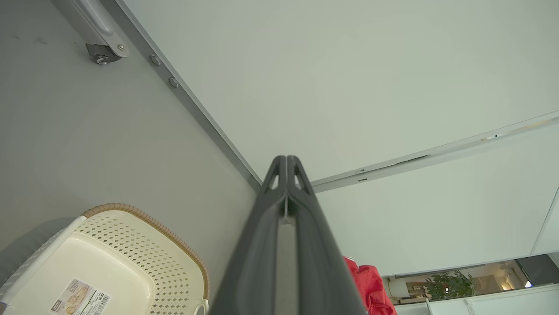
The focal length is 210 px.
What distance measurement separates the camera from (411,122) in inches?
26.57

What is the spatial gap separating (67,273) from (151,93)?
471 millimetres

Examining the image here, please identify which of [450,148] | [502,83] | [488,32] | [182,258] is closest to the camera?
[182,258]

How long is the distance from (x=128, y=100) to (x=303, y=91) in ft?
1.575

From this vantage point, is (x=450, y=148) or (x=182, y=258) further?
(x=450, y=148)

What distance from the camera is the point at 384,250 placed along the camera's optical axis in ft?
3.735

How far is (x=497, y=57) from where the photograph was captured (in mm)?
525

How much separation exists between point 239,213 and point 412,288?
4.672 m

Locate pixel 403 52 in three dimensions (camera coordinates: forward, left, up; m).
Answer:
(0.547, -0.323, 0.259)

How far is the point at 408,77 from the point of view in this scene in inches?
23.14

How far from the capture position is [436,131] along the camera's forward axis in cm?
68.6

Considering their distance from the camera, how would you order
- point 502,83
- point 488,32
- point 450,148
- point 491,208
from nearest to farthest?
point 488,32, point 502,83, point 450,148, point 491,208

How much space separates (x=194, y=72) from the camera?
635 millimetres

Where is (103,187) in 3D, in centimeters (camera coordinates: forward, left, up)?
(44.2, 37.3, -7.6)

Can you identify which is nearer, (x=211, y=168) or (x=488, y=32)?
(x=488, y=32)

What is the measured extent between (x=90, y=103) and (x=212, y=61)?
1.022 feet

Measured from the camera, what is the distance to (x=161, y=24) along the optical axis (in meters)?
0.556

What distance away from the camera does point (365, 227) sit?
1.035m

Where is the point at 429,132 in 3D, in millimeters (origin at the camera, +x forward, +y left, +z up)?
(691, -492, 62)

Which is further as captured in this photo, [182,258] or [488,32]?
[488,32]

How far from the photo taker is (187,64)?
2.037ft

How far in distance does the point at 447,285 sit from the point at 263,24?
5.091 m

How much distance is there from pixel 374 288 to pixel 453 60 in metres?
0.632
